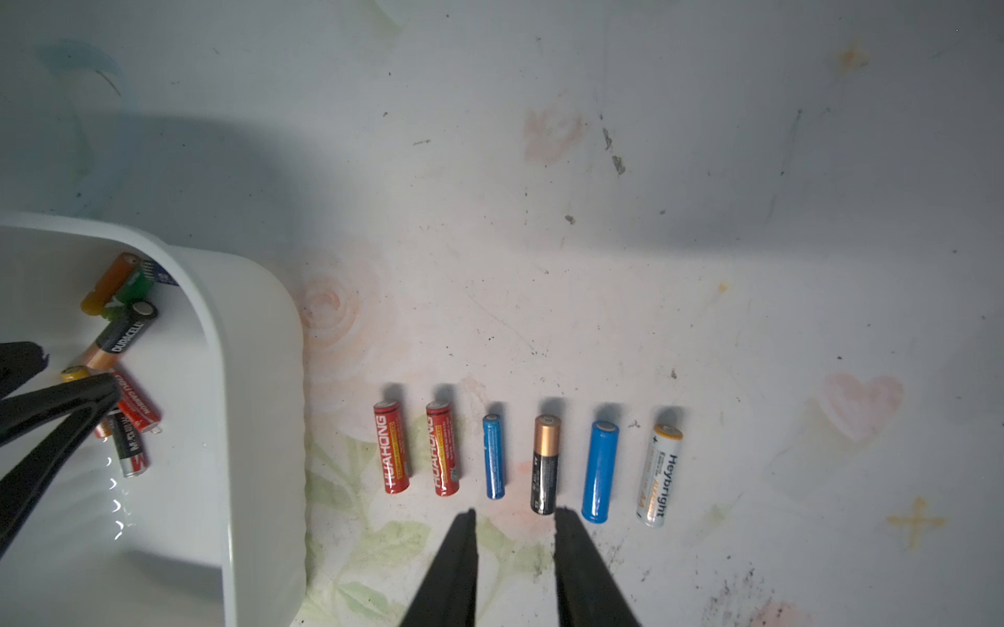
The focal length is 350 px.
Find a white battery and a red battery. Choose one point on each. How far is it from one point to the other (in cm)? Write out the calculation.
White battery: at (667, 438), depth ≈ 17.5 cm
Red battery: at (437, 410), depth ≈ 18.8 cm
Difference in the image plane ≈ 11.7 cm
Depth difference = 18.8 - 17.5 = 1.3 cm
Distance = √(difference in the image plane² + depth difference²) = √(11.7² + 1.3²) = 11.8 cm
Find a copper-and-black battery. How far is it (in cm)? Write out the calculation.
Position in the image: (549, 423)
Edge pixels: (542, 514), (548, 415)
Size in the image = √((548 - 542)² + (514 - 415)²) = 99 px
Actual size ≈ 5.0 cm
Depth = focal length × actual size / size in the image = 350 × 5.0 / 99 = 17.7 cm
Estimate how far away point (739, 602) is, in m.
0.196
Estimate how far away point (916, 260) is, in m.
0.162
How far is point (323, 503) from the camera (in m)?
0.219
